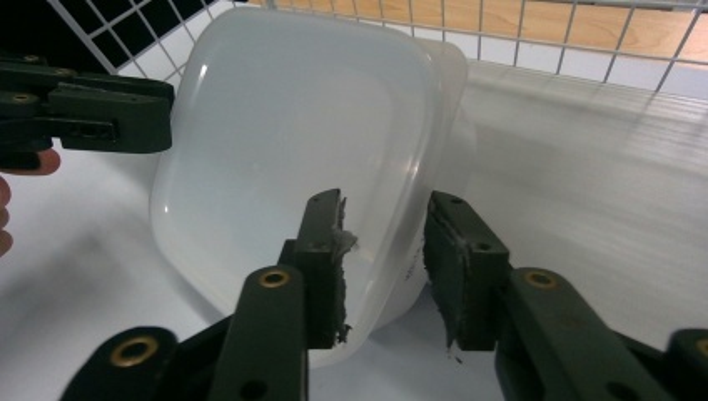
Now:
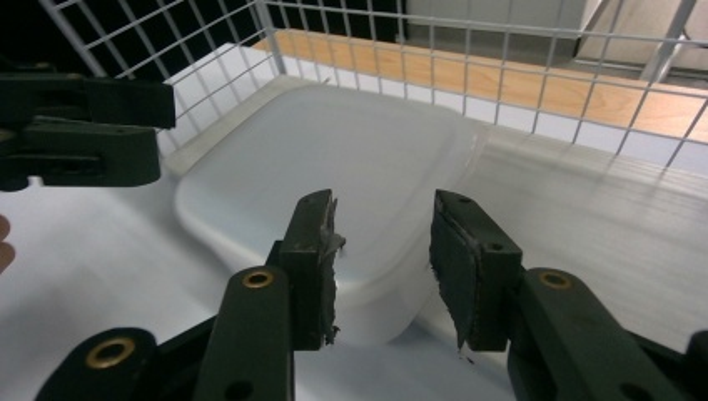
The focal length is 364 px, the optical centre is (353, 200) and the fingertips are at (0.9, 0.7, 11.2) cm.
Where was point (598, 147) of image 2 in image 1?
[634, 85]
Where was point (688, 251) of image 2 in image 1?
out of view
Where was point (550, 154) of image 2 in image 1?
[578, 95]
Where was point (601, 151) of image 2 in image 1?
[639, 88]
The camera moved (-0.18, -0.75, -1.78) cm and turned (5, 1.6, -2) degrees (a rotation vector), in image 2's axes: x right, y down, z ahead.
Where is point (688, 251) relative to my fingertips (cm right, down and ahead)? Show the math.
In image 1: out of view, so can't triangulate
Depth by eye ≈ 17.1 cm
Right of the camera ≈ 15.9 cm
Down from the camera ≈ 2.4 cm
From the fingertips = (right, down, depth) − fingertips = (15.9, 2.4, 17.1) − (0.9, 0.7, 11.2) = (15.0, 1.7, 5.9) cm
Between the fingers? no
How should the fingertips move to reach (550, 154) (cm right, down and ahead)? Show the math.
In image 1: (578, 95)
Lens distortion: small
Without the rotation = (578, 95) rotated by (-5, -1.6, 2) degrees = (563, 137)
Disparity in y = 137 − 154 = -17 px
Pixels from centre = 137 − 200 = -63 px
Depth = (focal length × move down − pixels from centre × move ahead) ÷ disparity = (364 × (-0.75) − (-63) × (-1.78)) ÷ (-17) = (-273 − 112.14) ÷ (-17) = -385.14 ÷ (-17) = 22.7 cm
Right of the camera = (x − centre x) × depth ÷ focal length = (550 − 353) × 22.7 ÷ 364 = 12.3 cm
Down from the camera = (y − centre y) × depth ÷ focal length = (154 − 200) × 22.7 ÷ 364 = -2.9 cm
From the fingertips = (right, down, depth) − fingertips = (12.3, -2.9, 22.7) − (0.9, 0.7, 11.2) = (11.4, -3.6, 11.5) cm
Between the fingers? no
